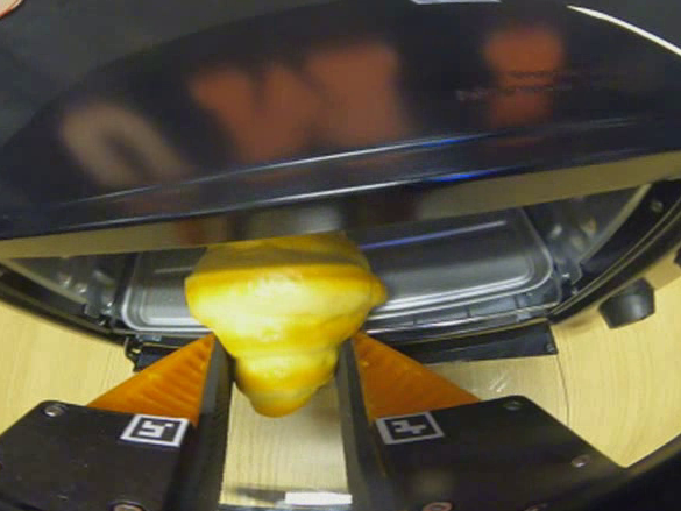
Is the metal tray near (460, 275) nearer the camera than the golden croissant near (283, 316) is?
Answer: No.
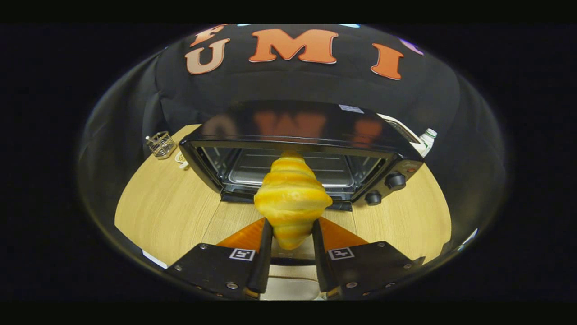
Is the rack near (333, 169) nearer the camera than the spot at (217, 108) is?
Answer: Yes.
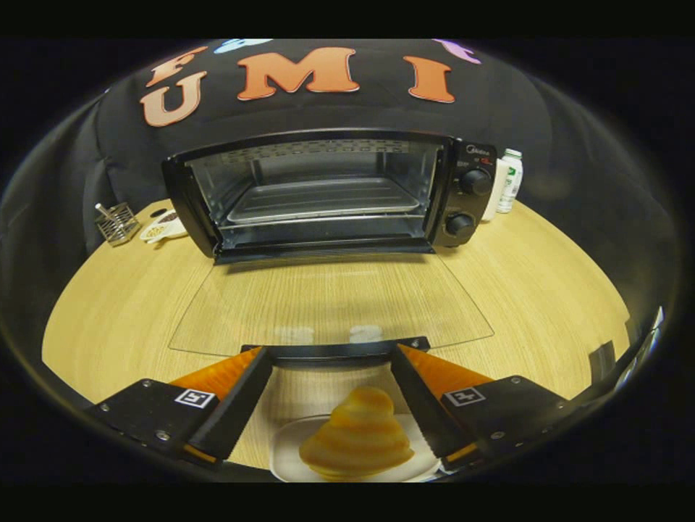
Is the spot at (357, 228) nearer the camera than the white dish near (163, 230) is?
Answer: Yes.
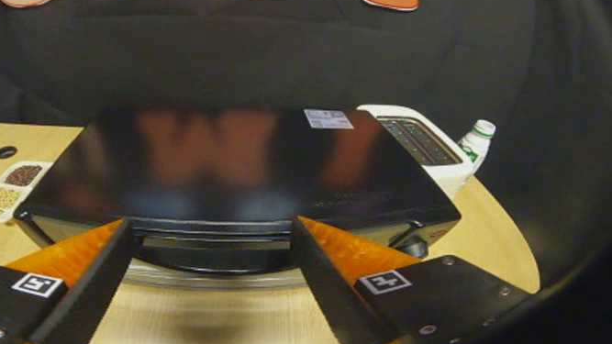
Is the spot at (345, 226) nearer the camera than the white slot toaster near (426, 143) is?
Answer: Yes.
